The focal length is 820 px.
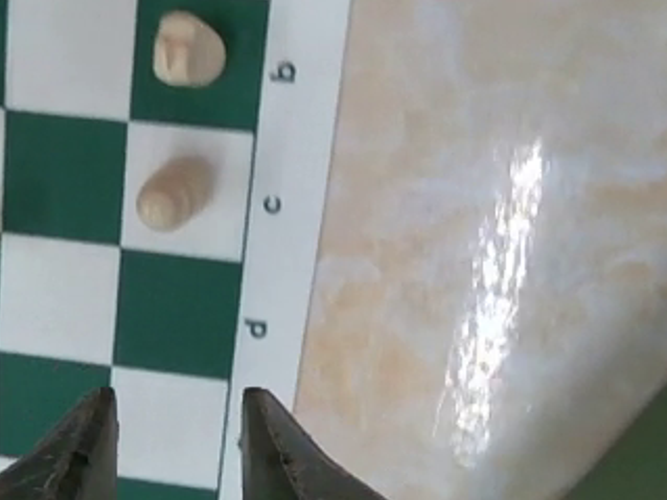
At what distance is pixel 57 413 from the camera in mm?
247

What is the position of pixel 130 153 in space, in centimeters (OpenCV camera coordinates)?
(-5.9, -2.8, 23.4)

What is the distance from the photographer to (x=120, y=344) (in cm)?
24.4

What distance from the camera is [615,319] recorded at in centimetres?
25.2

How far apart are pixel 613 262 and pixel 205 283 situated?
0.384ft

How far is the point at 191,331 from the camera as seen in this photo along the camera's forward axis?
24.4 cm

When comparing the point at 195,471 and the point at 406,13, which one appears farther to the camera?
the point at 195,471

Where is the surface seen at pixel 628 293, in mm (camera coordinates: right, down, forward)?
(83, 13, 251)

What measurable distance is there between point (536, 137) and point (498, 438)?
9.0cm

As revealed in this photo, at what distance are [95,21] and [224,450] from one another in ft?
0.440

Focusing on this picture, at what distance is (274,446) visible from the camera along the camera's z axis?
110 mm

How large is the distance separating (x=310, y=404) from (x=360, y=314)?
3.2 cm

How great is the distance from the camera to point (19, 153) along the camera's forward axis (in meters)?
0.232

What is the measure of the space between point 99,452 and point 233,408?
0.142 metres

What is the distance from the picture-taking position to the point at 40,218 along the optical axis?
0.236m

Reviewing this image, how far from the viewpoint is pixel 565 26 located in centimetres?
23.6

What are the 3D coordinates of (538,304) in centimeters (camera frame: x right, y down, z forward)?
(5.8, 1.6, 25.0)

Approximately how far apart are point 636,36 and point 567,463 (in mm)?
124

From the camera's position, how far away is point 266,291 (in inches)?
9.58

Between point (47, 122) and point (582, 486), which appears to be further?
point (582, 486)
